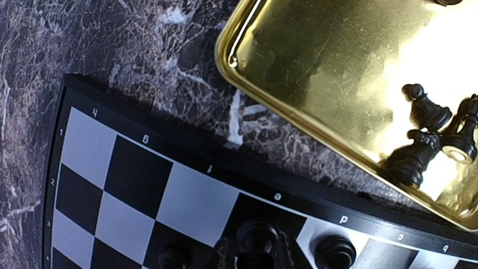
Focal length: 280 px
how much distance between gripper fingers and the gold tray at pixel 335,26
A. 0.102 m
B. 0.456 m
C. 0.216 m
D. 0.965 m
A.
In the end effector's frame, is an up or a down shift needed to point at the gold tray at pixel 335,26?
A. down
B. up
B.
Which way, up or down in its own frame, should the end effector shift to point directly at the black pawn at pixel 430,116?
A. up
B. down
A.
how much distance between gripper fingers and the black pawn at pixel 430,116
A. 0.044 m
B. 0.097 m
B.
